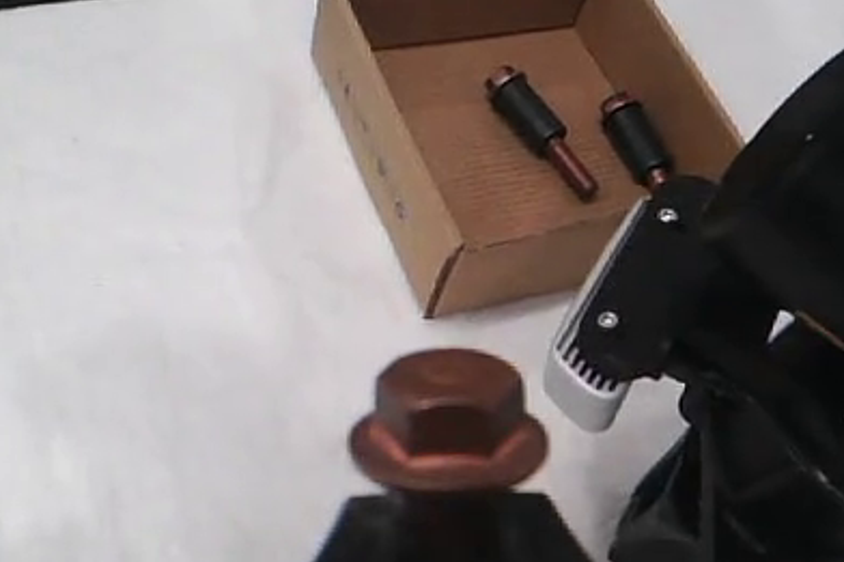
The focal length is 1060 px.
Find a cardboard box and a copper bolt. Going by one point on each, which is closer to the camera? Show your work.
Cardboard box: at (392, 130), depth ≈ 42.0 cm
Copper bolt: at (446, 453), depth ≈ 10.6 cm
Compare the depths: 10.6 < 42.0
Answer: copper bolt
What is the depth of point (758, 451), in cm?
26.4
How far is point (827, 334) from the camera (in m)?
0.214
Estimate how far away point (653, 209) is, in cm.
26.8
